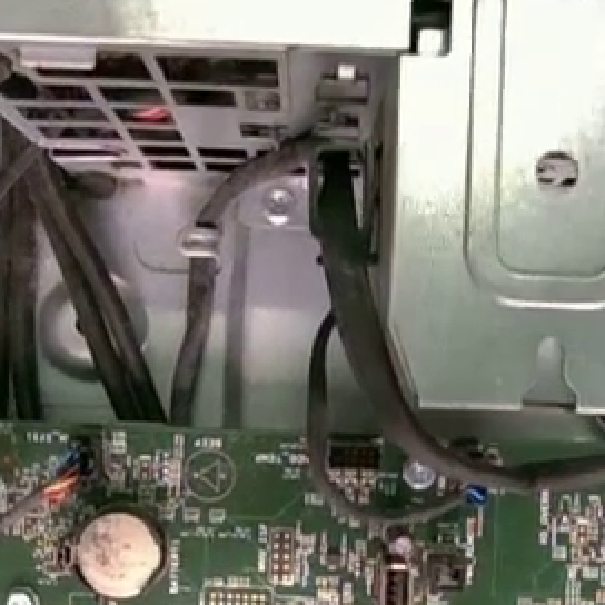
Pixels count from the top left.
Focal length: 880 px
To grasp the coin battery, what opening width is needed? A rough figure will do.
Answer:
21 mm
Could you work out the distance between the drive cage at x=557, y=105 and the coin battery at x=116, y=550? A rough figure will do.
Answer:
139 mm
